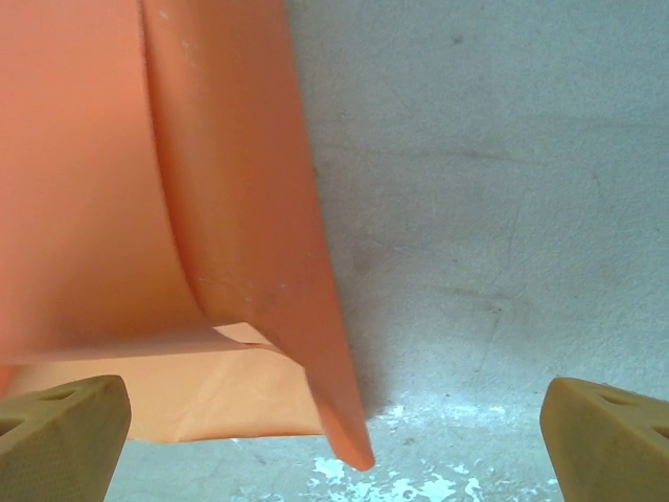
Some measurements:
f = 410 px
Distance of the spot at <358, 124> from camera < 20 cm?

Yes

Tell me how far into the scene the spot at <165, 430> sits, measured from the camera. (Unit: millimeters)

Approximately 171 mm

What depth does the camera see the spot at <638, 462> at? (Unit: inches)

Approximately 2.6 in

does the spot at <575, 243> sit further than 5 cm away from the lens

Yes

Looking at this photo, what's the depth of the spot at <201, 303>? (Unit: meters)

Approximately 0.085 m

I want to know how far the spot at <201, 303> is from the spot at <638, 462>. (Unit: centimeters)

Approximately 8.2 cm

